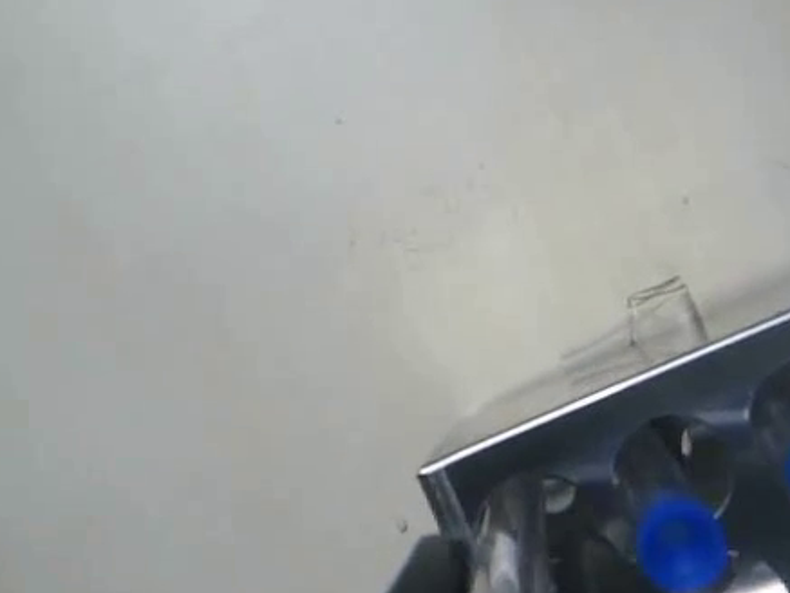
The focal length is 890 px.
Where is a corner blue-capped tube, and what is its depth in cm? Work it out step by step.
Position in the image: (678, 539)
Edges: (634, 538), (694, 495)
Size in the image = √((694 - 634)² + (538 - 495)²) = 74 px
True size ≈ 1.0 cm
Depth = focal length × true size / size in the image = 890 × 1.0 / 74 = 12.0 cm
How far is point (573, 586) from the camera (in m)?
0.100
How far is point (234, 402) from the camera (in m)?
0.241
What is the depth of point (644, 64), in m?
0.241
